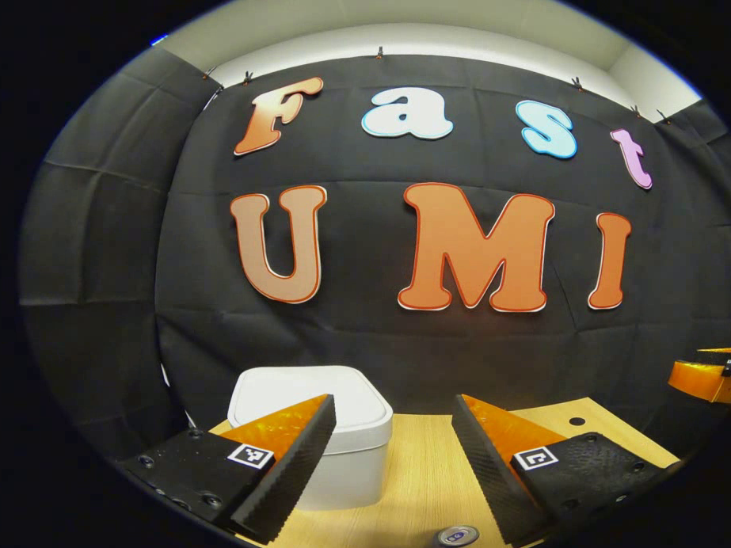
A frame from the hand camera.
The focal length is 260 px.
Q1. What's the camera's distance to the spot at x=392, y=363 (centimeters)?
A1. It's roughly 62.1 cm from the lens.

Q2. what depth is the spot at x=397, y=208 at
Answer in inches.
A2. It's 21.9 in away.

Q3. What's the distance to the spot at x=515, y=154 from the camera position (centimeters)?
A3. Around 49.9 cm.

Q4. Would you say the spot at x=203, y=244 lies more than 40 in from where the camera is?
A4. No.

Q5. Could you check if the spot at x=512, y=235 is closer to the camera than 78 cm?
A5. Yes.

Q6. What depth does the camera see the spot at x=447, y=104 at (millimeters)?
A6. Maybe 518 mm.

